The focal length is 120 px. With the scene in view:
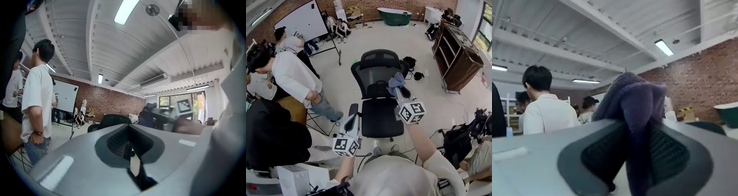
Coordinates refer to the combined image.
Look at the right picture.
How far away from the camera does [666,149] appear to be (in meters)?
0.080

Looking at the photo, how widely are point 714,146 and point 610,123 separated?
2.80 inches

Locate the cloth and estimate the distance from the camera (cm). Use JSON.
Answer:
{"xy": [633, 103], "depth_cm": 9.6}

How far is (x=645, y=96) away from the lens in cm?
9.5

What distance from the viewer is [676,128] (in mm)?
80

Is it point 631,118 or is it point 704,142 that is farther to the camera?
point 631,118

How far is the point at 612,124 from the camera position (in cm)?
9.7

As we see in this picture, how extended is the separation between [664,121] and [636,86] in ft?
0.120

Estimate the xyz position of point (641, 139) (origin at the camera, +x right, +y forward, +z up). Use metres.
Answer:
(0.020, 0.102, -0.036)

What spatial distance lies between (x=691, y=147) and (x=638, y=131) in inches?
1.86

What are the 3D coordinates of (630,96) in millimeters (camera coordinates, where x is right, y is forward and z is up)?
(12, 96, 1)

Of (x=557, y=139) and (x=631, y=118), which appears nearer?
(x=557, y=139)

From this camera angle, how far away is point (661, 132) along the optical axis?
3.25 inches

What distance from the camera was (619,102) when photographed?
10.2cm

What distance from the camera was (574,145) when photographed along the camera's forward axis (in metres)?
0.069

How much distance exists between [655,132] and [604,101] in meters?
0.048

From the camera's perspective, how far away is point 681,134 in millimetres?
70

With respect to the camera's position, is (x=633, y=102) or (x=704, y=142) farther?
(x=633, y=102)
